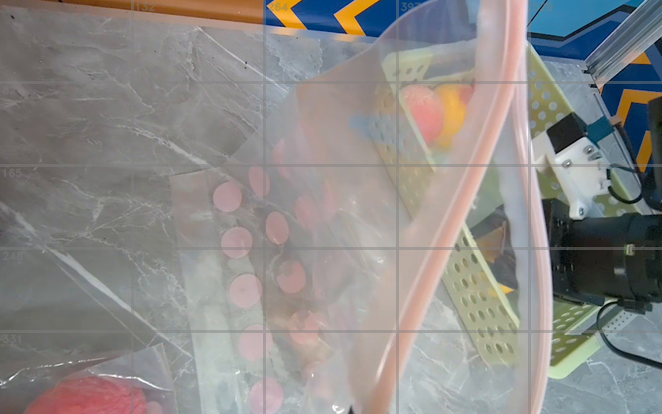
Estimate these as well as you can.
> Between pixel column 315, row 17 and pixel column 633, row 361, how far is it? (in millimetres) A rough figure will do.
About 543 millimeters
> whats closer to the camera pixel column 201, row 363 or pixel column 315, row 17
Pixel column 201, row 363
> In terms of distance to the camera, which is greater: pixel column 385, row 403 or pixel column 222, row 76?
Pixel column 222, row 76
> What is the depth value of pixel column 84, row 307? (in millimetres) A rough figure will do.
About 268 millimeters
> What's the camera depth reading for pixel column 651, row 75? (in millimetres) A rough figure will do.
About 505 millimeters
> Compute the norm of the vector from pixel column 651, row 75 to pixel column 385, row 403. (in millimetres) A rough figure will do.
About 718 millimeters
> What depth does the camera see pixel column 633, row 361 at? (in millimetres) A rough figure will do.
About 329 millimeters
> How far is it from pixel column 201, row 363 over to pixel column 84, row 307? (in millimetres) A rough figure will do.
About 94 millimeters
